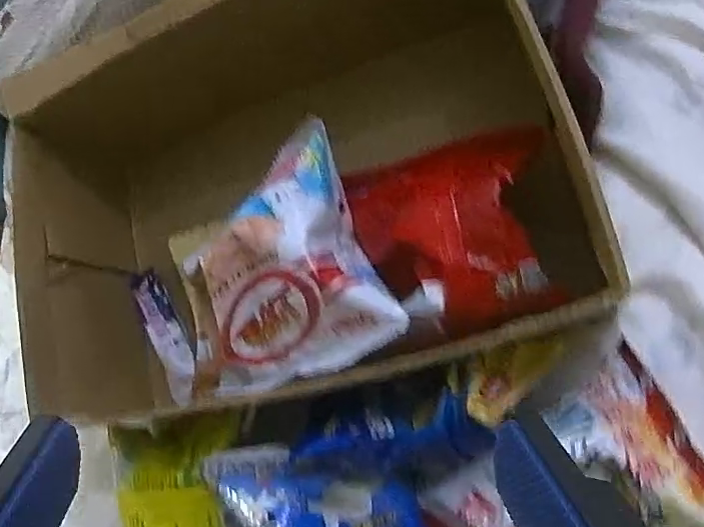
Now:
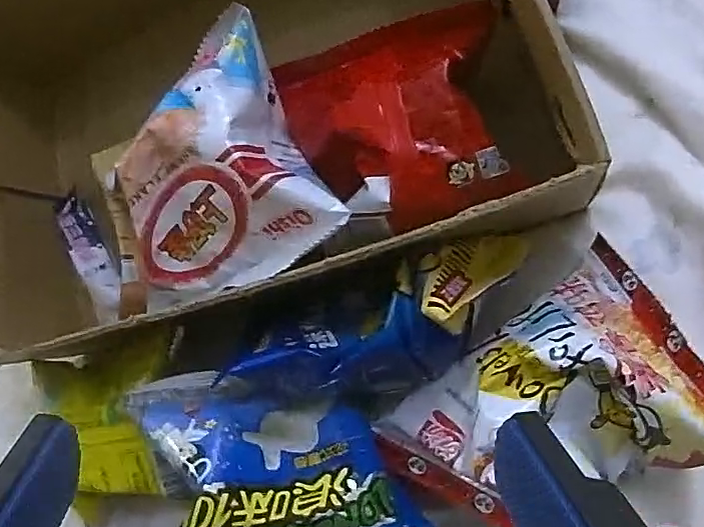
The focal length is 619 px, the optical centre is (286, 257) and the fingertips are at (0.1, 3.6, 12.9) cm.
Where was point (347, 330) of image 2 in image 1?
[402, 418]
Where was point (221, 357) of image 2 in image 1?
[290, 436]
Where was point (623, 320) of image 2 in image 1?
[636, 418]
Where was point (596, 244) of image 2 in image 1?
[620, 346]
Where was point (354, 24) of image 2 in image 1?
[414, 137]
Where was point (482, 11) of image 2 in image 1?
[530, 136]
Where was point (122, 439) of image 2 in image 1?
[195, 500]
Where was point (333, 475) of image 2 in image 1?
out of view
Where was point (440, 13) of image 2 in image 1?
[492, 135]
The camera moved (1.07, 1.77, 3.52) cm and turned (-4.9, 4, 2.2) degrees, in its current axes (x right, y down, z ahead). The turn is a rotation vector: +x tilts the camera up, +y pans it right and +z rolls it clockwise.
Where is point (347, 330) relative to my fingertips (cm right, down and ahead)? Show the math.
In image 1: (402, 418)
Lens distortion: too large to triangulate
Depth by eye: about 19.7 cm
Right of the camera = (x - centre x) * depth / focal length = (347 - 286) * 19.7 / 619 = 1.9 cm
Down from the camera = (y - centre y) * depth / focal length = (330 - 257) * 19.7 / 619 = 2.3 cm
Offset = (right, down, depth) - fingertips = (1.9, 2.3, 19.7) - (0.1, 3.6, 12.9) = (1.8, -1.3, 6.8) cm
Is that point where the fingertips would close? no
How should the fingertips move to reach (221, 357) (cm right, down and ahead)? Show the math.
In image 1: (290, 436)
Lens distortion: small
With the camera's turn undone = (290, 436) rotated by (4.9, -4, -2.2) degrees = (253, 381)
Shift in x = 253 - 221 = 32 px
Pixels from centre = 253 - 286 = -33 px
Depth = (focal length * move right - pixels from centre * move ahead) / shift = (619 * 1.07 - (-33) * 3.52) / 32 = (662.33 - (-116.16)) / 32 = 778.49 / 32 = 24.3 cm
Right of the camera = (x - centre x) * depth / focal length = (221 - 286) * 24.3 / 619 = -2.6 cm
Down from the camera = (y - centre y) * depth / focal length = (357 - 257) * 24.3 / 619 = 3.9 cm
Offset = (right, down, depth) - fingertips = (-2.6, 3.9, 24.3) - (0.1, 3.6, 12.9) = (-2.7, 0.3, 11.4) cm
Is that point where the fingertips would close? no
